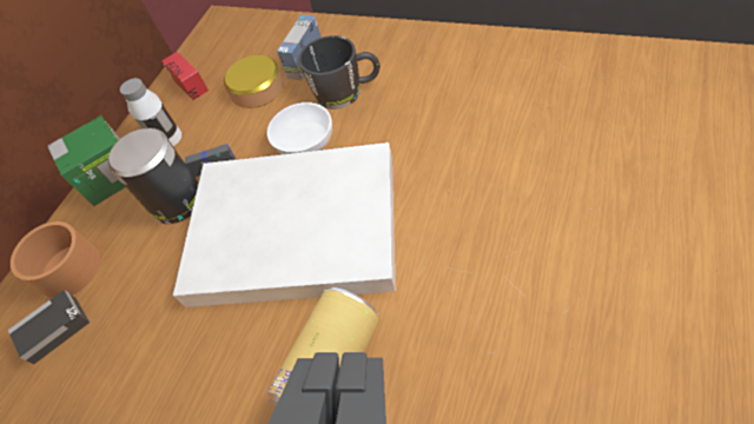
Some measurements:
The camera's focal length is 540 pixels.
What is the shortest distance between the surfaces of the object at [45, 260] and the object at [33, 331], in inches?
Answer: 0.3 inches
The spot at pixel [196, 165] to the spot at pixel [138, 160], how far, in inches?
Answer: 4.3 inches
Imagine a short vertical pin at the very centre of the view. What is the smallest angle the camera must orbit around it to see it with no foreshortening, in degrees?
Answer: 54 degrees
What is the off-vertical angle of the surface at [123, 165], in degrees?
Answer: 88 degrees
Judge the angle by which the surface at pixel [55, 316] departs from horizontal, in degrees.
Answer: 0 degrees
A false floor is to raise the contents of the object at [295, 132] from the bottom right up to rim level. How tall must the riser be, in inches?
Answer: 1.0 inches
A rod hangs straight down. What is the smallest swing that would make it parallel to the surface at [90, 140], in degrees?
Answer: 90 degrees
